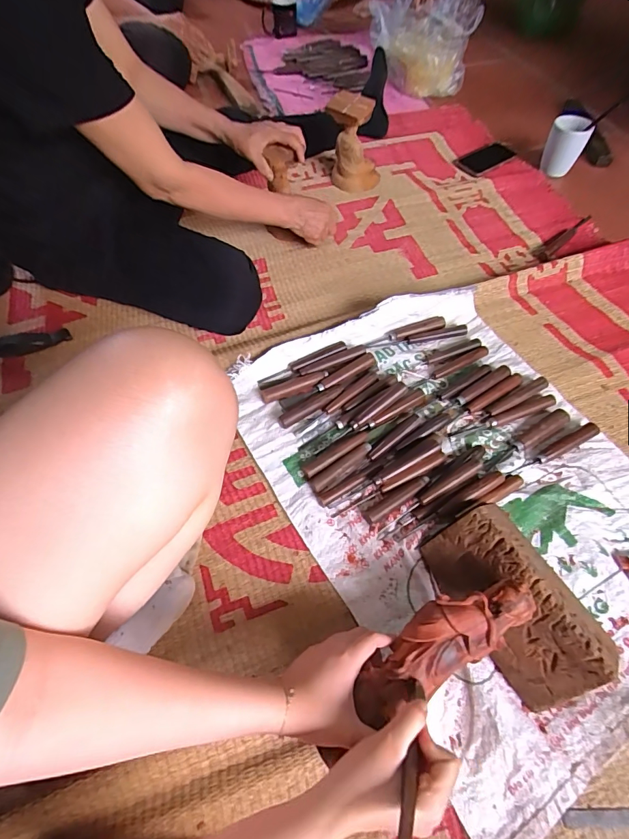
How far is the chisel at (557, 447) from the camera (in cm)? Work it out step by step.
Opposite edges: (516, 472), (598, 426)
Real span ≈ 13.8 cm
Span in pixels = sqrt((598 - 516)^2 + (472 - 426)^2) = 94 px
Focal length ≈ 410 px
Distance = focal length * real span / span in pixels = 410 * 13.8 / 94 = 60.2 cm
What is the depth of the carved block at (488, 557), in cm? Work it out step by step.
Opposite edges: (454, 522), (583, 694)
Real span ≈ 25.5 cm
Span in pixels = sqrt((583 - 454)^2 + (694 - 522)^2) = 215 px
Distance = focal length * real span / span in pixels = 410 * 25.5 / 215 = 48.6 cm
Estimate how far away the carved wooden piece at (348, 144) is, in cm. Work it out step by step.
Opposite edges: (349, 92), (355, 193)
Real span ≈ 22.6 cm
Span in pixels = sqrt((355 - 349)^2 + (193 - 92)^2) = 101 px
Distance = focal length * real span / span in pixels = 410 * 22.6 / 101 = 91.7 cm
